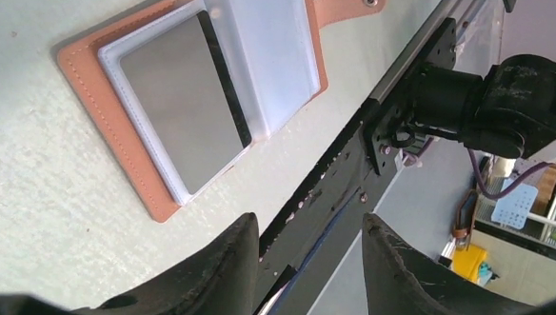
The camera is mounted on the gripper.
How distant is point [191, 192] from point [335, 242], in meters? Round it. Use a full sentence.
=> In the real scene, point [335, 242] and point [191, 192] are separated by 0.21 meters, point to point.
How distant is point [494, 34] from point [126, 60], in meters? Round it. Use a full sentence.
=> In the real scene, point [126, 60] and point [494, 34] are separated by 0.62 meters, point to point.
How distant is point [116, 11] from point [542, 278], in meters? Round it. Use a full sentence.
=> In the real scene, point [542, 278] and point [116, 11] are separated by 4.81 meters, point to point.
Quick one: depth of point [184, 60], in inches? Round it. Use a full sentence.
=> Seen from the camera, point [184, 60] lies at a depth of 8 inches.
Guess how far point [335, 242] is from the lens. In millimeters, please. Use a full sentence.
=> The camera sees point [335, 242] at a depth of 402 millimeters.
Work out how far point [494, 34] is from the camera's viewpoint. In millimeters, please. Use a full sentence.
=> Looking through the camera, point [494, 34] is about 623 millimeters away.
